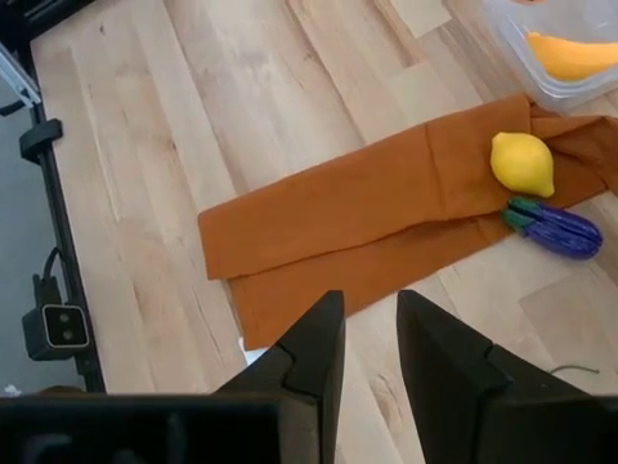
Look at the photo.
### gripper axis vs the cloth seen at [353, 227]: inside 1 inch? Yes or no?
no

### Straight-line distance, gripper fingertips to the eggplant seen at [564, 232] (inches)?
10.5 inches

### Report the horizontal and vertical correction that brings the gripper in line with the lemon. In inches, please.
5.3 inches right / 0.0 inches up

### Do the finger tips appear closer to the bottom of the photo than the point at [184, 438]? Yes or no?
no

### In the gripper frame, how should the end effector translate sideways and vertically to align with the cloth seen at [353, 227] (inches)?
0.2 inches right / 2.7 inches down

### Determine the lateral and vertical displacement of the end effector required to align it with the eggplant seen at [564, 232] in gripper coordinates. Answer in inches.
6.4 inches right / 2.1 inches down

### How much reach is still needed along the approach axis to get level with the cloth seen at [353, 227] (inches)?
10.3 inches

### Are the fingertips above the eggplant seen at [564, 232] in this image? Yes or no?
no

